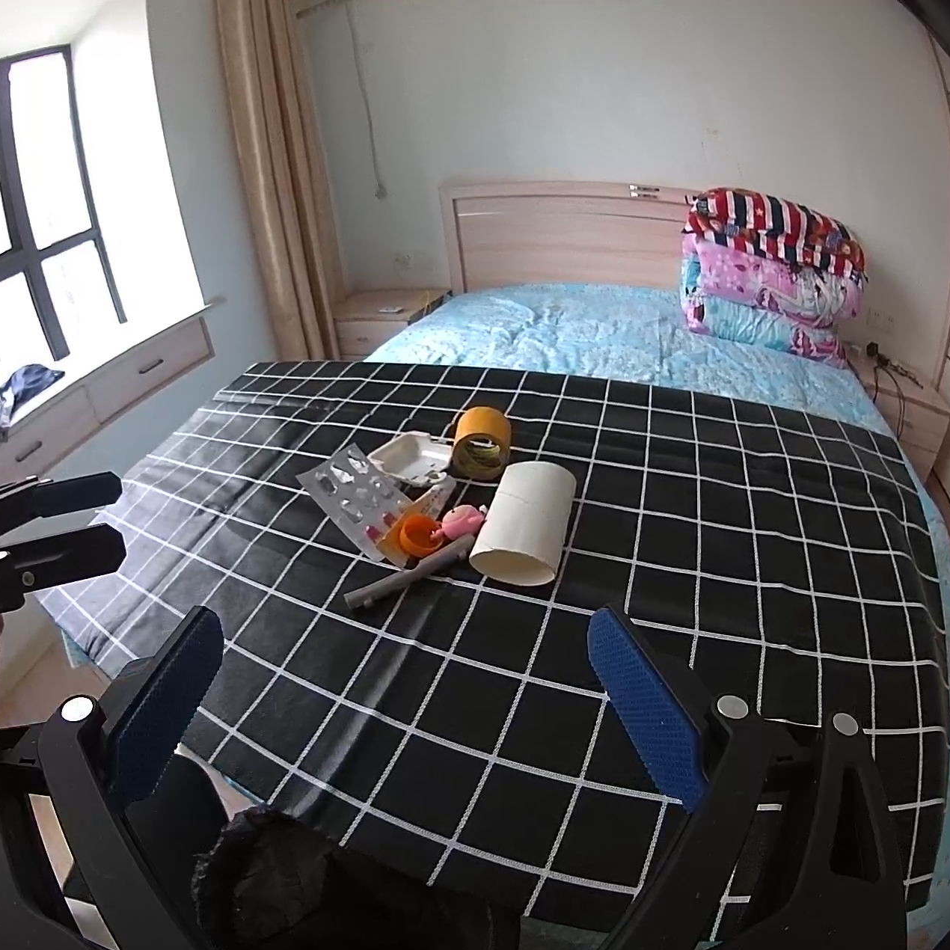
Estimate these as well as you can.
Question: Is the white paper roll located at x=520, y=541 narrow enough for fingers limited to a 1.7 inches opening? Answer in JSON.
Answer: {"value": false}

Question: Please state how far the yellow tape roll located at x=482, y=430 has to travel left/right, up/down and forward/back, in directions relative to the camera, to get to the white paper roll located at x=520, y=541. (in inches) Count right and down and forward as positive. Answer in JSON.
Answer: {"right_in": 0.5, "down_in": 3.1, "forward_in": -3.0}

